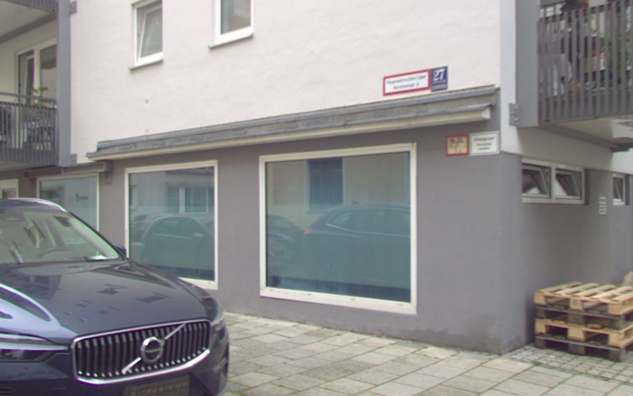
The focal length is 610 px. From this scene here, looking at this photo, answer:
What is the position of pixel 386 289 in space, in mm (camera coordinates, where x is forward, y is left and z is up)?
(6944, -791, -1013)

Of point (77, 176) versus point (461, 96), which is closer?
point (461, 96)

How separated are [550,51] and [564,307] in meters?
2.47

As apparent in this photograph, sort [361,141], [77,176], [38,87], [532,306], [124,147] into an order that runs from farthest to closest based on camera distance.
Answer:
1. [38,87]
2. [77,176]
3. [124,147]
4. [361,141]
5. [532,306]

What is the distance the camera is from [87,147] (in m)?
10.8

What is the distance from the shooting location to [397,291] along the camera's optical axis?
6797mm

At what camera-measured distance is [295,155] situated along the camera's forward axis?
7489 millimetres

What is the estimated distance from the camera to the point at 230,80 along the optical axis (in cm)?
832

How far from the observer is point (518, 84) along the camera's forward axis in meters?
6.10

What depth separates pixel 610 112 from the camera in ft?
18.4

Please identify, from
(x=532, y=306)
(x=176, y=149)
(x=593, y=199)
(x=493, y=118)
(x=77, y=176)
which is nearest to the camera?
(x=493, y=118)

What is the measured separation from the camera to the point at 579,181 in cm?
808

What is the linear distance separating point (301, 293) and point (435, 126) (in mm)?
2558

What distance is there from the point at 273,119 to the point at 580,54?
3588 mm

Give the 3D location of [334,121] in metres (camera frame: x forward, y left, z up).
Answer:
(7.04, -0.21, 0.86)

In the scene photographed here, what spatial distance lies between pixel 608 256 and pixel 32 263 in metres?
7.32

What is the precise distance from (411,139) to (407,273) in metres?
1.42

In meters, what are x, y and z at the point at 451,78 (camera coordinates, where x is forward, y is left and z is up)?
(6.14, -1.35, 1.17)

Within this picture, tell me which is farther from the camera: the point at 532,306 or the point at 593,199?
the point at 593,199

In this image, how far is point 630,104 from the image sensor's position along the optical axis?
18.2 ft

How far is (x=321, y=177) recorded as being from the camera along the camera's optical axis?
7609 millimetres

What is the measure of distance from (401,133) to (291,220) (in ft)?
6.46

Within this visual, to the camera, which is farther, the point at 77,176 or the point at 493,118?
the point at 77,176
